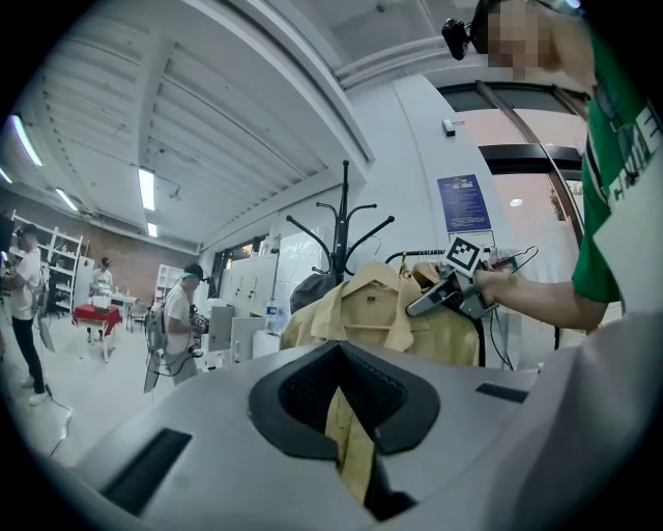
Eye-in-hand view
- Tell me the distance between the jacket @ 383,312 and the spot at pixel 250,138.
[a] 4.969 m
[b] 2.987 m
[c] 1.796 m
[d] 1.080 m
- [c]
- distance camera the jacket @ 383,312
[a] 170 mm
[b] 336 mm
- [b]
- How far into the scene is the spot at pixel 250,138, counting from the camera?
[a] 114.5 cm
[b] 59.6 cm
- [a]
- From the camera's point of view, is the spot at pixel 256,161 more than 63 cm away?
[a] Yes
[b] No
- [a]
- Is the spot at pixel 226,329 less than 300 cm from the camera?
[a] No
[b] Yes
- [b]
